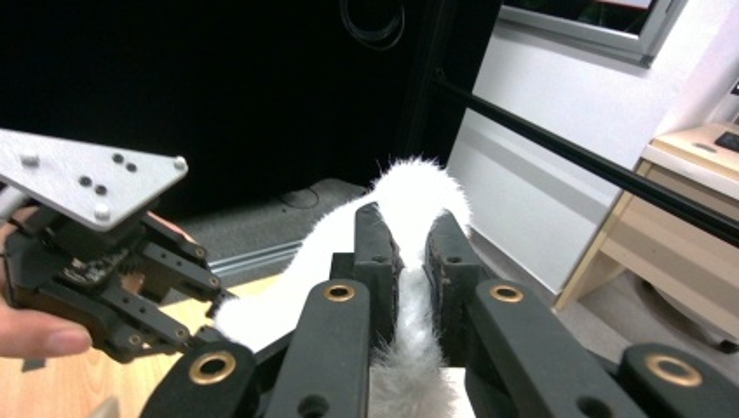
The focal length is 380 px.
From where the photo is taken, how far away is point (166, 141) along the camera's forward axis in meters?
1.306

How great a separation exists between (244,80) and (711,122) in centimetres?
163.9

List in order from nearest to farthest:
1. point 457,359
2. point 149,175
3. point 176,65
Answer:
point 457,359 < point 149,175 < point 176,65

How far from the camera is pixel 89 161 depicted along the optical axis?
166mm

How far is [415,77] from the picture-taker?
138.2 centimetres

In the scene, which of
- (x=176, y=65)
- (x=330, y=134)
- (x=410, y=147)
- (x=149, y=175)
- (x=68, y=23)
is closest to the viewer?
(x=149, y=175)

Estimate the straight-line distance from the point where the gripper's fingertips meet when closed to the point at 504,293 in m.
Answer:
0.046

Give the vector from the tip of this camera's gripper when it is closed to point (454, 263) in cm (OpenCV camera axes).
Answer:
(0.9, 0.5, -3.4)

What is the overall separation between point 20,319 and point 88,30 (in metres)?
1.143

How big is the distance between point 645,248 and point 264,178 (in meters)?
1.429

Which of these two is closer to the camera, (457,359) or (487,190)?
(457,359)

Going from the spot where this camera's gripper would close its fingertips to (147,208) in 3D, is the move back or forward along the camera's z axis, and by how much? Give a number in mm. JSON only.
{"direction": "forward", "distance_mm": 74}

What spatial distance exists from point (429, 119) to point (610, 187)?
67.8 centimetres

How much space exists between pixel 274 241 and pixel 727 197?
149.5cm

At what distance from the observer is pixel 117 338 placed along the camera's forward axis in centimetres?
19.1

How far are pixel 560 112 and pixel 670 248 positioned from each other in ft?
1.777

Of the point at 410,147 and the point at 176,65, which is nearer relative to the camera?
the point at 176,65

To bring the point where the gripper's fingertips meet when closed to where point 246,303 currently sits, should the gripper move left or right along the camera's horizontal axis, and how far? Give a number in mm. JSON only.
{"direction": "left", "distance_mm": 85}

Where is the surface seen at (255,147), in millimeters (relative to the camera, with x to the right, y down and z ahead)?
(-454, -246, 1515)

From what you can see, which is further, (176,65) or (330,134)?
(330,134)

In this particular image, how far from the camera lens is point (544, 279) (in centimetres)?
149.5

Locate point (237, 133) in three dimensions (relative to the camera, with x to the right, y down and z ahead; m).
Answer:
(-0.497, -0.286, 1.435)

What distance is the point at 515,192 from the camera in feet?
4.998

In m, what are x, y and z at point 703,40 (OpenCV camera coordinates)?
(0.853, -0.428, 0.961)

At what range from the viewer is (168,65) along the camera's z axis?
1160 mm

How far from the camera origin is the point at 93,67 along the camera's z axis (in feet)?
3.470

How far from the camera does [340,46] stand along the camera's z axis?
56.15 inches
